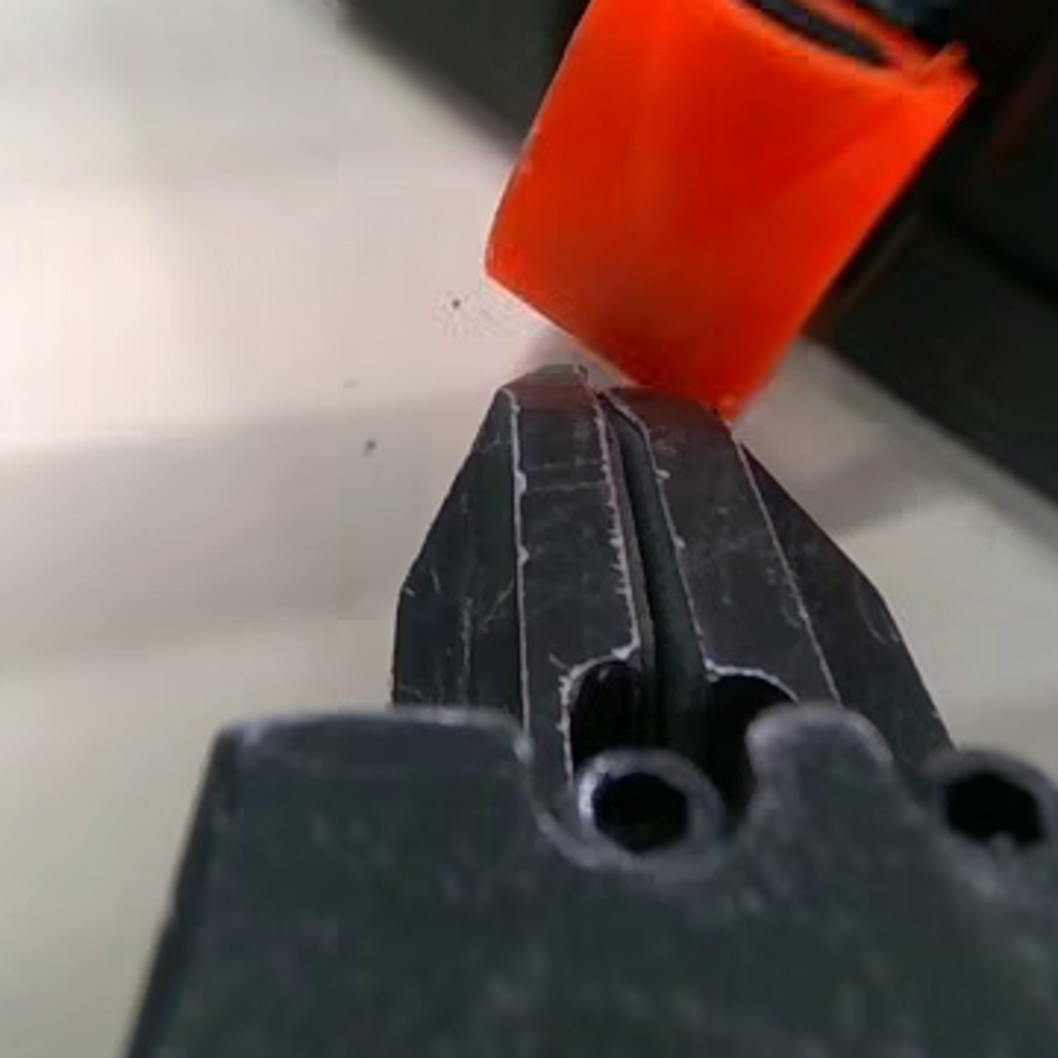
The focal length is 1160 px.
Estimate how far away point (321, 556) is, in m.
0.104
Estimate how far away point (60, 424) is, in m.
0.107
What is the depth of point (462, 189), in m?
0.126
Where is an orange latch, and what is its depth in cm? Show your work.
Position in the image: (718, 166)
Opposite edges: (567, 45), (872, 233)
Apparent size = √((872 − 567)² + (233 − 45)²) = 358 px
Physical size ≈ 2.6 cm
Depth = focal length × physical size / apparent size = 1160 × 2.6 / 358 = 8.4 cm
